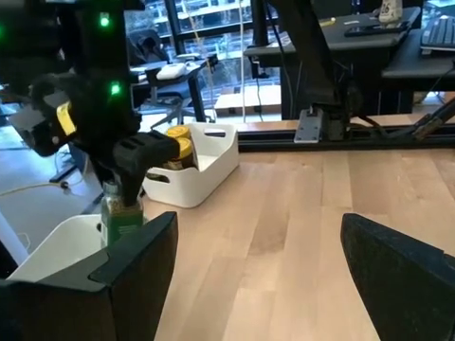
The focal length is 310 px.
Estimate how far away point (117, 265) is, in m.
0.066
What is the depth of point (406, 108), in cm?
84.6
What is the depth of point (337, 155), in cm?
60.6
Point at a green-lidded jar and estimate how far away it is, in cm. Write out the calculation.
Position in the image: (120, 216)
Endpoints: (101, 214), (142, 214)
Size in pixels = 142 − 101 = 41 px
Actual size ≈ 4.8 cm
Depth = focal length × actual size ÷ size in pixels = 310 × 4.8 ÷ 41 = 36.3 cm
